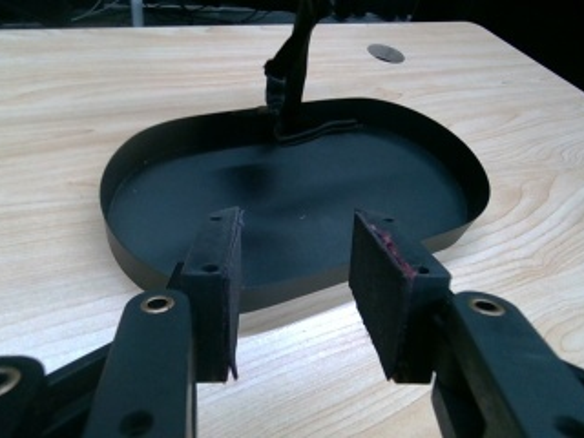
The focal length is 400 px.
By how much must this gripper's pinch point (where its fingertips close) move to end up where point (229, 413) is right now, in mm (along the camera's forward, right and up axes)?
(82, -32, -90)

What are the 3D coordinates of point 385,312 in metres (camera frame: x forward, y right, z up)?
(0.084, 0.019, -0.020)

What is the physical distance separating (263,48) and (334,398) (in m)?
0.39

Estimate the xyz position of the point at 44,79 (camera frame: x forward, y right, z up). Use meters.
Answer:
(0.334, -0.220, 0.125)

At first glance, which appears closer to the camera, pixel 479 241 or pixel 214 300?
pixel 214 300

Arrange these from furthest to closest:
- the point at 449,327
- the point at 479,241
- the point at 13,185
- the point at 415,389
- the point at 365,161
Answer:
the point at 365,161
the point at 479,241
the point at 13,185
the point at 415,389
the point at 449,327

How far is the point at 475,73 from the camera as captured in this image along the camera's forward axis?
53.6 centimetres

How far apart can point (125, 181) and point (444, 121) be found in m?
0.33

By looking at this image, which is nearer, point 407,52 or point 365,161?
point 365,161

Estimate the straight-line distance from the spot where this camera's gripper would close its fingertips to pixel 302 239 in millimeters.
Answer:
165

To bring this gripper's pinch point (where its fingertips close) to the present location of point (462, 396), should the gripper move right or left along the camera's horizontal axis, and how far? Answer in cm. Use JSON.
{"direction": "right", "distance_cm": 2.8}

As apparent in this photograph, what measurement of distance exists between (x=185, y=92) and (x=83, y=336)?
0.25 m

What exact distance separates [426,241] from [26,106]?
326 millimetres

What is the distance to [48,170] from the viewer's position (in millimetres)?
269

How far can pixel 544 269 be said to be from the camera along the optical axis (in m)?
0.32

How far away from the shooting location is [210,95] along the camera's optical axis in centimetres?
37.4

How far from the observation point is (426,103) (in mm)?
455

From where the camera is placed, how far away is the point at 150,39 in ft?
1.37

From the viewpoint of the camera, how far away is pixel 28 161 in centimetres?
27.0

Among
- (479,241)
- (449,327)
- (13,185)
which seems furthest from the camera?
(479,241)

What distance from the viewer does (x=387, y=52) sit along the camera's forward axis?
52.6 centimetres

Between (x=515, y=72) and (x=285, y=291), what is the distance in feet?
1.71

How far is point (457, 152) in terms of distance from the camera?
36.0 cm

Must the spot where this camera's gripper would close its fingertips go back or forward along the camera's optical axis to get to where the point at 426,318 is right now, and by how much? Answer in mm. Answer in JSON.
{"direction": "back", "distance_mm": 36}

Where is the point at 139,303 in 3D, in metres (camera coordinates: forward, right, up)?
(0.068, -0.027, -0.015)

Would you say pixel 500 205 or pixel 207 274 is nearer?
pixel 207 274

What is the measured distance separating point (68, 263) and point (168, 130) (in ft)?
0.39
